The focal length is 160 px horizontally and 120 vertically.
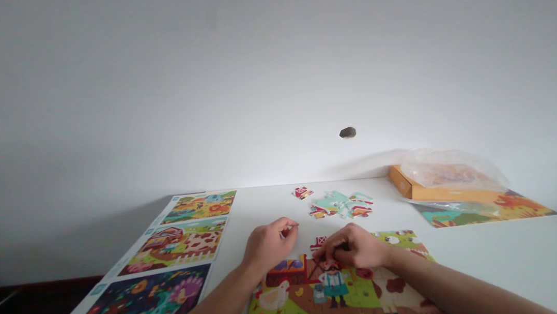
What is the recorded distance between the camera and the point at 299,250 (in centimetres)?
30.4

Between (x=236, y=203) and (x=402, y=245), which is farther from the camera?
(x=236, y=203)

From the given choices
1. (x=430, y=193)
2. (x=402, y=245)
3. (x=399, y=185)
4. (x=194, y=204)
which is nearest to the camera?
(x=402, y=245)

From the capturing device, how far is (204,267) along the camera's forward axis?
316 millimetres

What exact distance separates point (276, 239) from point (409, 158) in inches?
15.24

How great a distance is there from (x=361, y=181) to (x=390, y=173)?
9.5 centimetres

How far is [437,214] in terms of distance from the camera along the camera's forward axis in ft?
0.985

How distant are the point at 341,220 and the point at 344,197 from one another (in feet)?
0.281

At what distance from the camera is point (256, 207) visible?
1.466 ft

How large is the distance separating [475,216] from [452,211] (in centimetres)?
4.8

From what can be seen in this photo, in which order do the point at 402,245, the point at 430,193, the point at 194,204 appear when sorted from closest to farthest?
1. the point at 402,245
2. the point at 430,193
3. the point at 194,204

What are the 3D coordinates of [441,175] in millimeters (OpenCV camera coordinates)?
(356, 55, 285)

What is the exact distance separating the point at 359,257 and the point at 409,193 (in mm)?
258

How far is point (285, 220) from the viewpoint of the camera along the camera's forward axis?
0.318 m

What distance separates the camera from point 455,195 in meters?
0.321

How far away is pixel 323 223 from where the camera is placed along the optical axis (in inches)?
13.95

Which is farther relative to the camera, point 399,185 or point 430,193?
point 399,185

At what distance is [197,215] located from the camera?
1.471 ft

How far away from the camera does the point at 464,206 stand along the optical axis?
300 mm

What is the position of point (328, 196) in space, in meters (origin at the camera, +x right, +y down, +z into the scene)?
(0.139, 0.147, 0.429)

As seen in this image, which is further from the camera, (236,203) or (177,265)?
(236,203)

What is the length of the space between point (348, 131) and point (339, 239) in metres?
0.321

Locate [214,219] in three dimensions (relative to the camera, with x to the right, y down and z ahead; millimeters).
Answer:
(-149, 198, 427)
